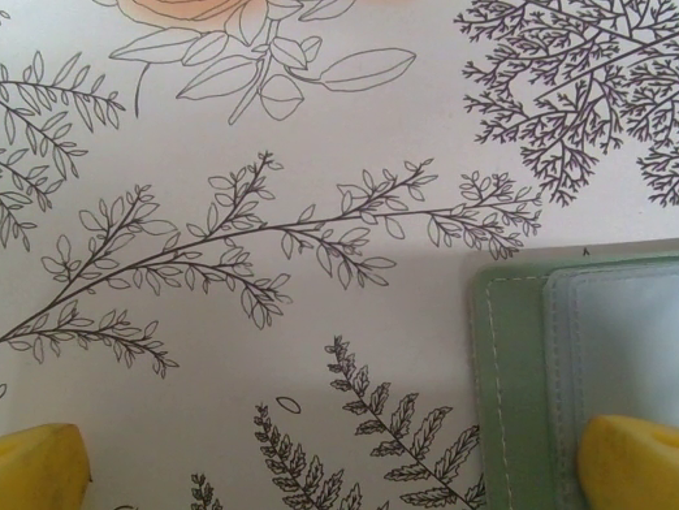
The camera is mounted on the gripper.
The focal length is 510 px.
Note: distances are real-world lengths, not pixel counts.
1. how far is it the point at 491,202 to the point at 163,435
Roughly 8.0 centimetres in a straight line.
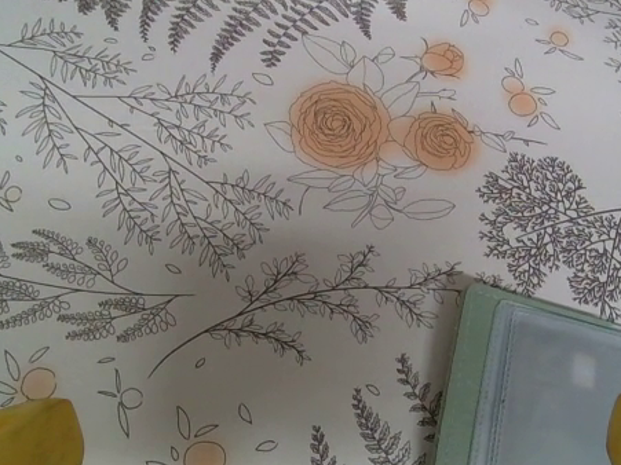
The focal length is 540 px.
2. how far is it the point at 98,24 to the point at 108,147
Roughly 5.7 centimetres in a straight line.
